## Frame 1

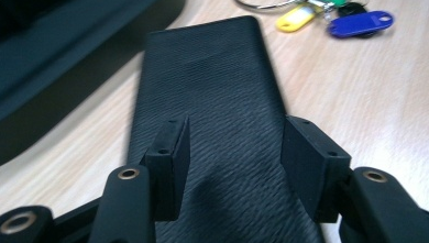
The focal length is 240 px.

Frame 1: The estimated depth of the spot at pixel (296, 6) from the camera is 22.4 cm.
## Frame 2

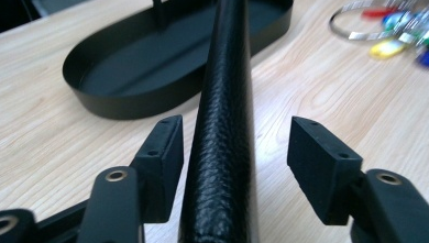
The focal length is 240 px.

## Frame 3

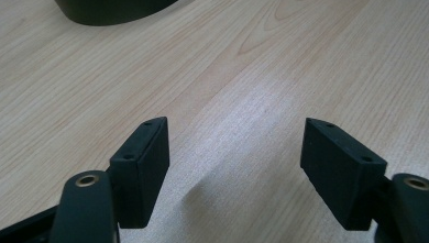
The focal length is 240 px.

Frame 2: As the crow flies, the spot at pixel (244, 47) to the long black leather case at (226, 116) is 5.5 cm.
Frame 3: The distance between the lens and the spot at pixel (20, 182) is 13.3 cm.
